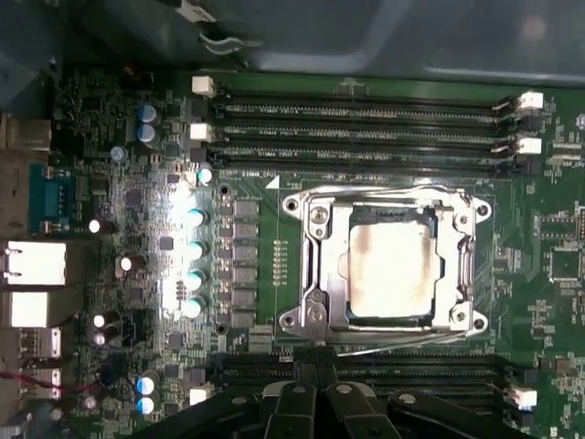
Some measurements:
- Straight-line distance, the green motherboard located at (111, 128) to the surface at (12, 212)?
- 5.6 cm.
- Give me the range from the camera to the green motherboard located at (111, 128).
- 17.1 cm.
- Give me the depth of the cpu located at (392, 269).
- 17.0 cm.
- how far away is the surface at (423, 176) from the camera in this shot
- 17.8 cm.
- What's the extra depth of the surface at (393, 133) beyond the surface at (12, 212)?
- 3.0 cm.
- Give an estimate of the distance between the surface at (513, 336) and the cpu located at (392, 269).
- 7.6 cm.
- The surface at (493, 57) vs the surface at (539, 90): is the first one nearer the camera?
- Yes.
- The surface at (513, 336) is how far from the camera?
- 18.2 cm.
